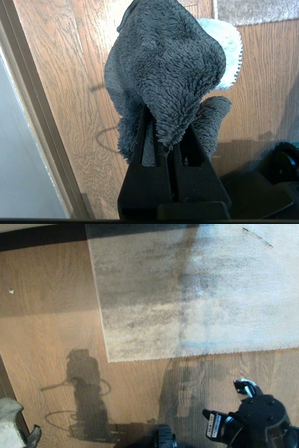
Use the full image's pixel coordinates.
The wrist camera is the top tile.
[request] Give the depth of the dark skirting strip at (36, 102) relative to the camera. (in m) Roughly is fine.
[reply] 0.45 m
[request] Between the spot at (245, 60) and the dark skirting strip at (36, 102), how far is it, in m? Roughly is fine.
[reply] 0.48 m
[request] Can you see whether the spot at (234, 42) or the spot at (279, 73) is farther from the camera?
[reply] the spot at (279, 73)
